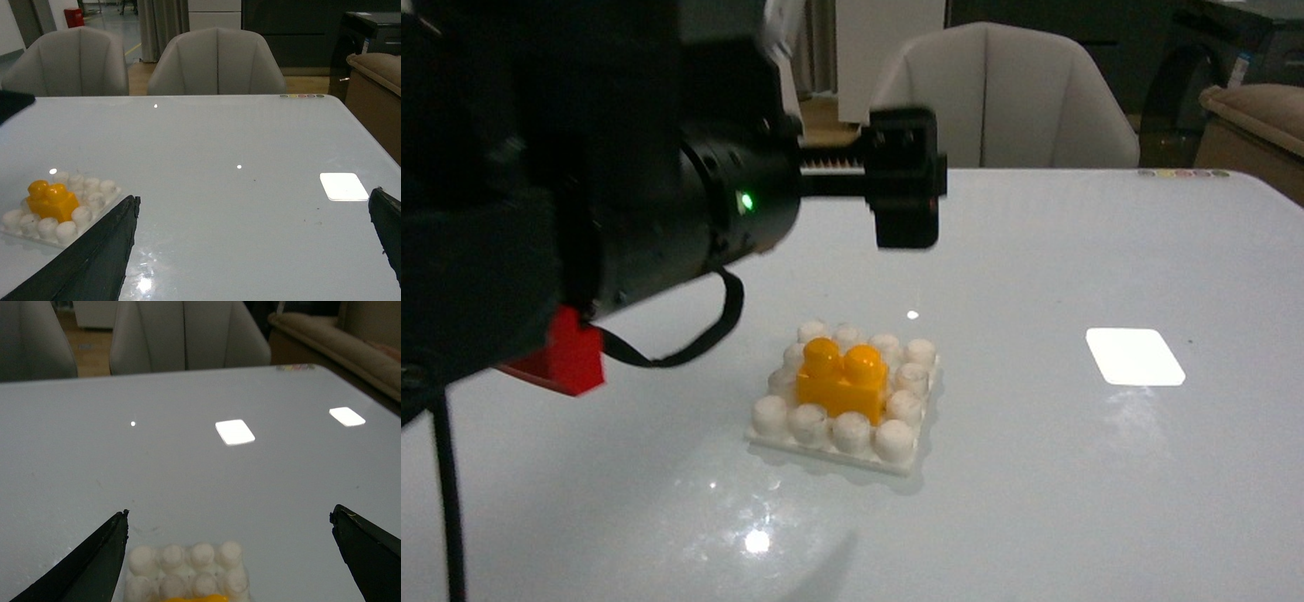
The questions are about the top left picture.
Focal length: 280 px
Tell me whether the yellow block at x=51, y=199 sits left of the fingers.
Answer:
Yes.
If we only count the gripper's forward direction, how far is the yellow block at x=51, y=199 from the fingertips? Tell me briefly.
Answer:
Approx. 22.6 cm.
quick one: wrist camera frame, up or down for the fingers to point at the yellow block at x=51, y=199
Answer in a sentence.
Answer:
Move down in the image.
